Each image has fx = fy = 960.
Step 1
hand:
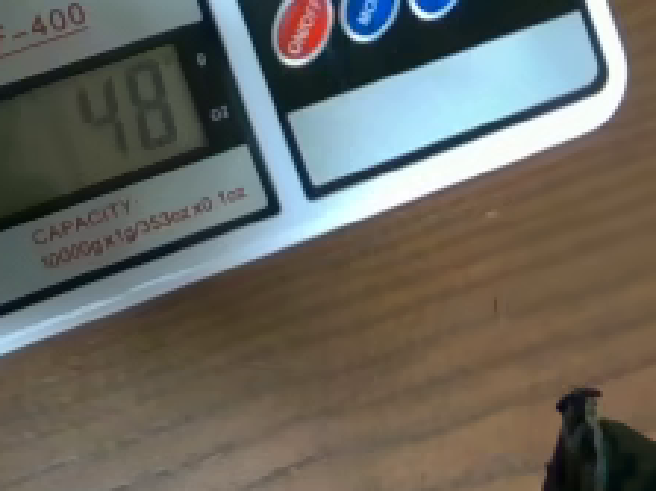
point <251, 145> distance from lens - 17.7 cm.
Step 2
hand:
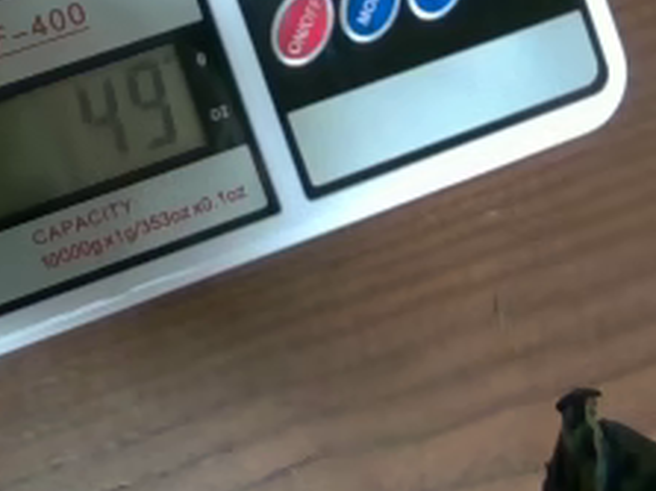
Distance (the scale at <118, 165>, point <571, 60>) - 9.1 cm.
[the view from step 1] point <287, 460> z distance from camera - 19.2 cm.
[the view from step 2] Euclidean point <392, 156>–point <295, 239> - 2.4 cm.
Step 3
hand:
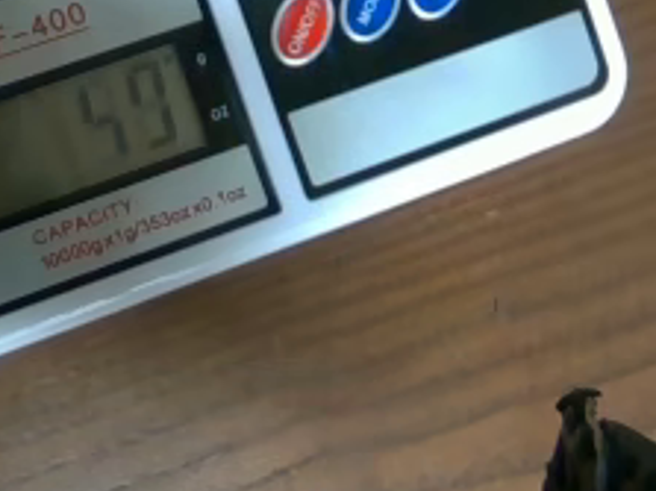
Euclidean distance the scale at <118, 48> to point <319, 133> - 4.1 cm.
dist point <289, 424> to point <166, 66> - 7.4 cm.
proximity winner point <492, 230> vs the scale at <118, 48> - The scale at <118, 48>.
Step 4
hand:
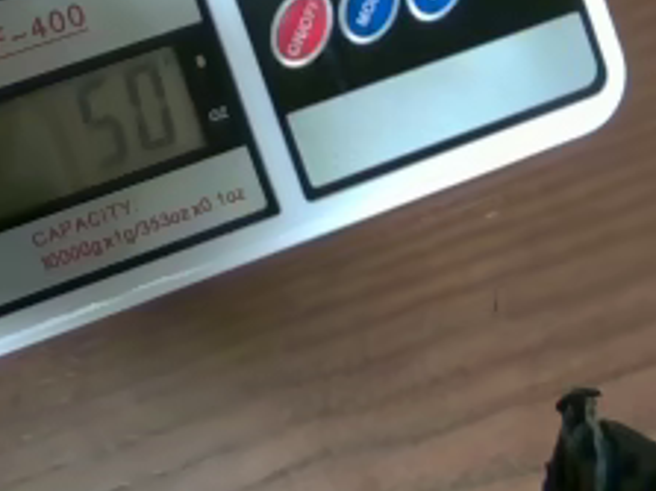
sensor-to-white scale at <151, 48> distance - 16.8 cm.
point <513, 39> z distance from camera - 19.4 cm.
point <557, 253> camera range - 21.4 cm.
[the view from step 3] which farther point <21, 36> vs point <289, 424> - Point <289, 424>.
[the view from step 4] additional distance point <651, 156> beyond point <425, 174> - 3.1 cm.
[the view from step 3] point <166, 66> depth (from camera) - 16.9 cm.
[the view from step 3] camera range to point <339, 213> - 18.5 cm.
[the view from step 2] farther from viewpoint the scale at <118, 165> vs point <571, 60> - Point <571, 60>.
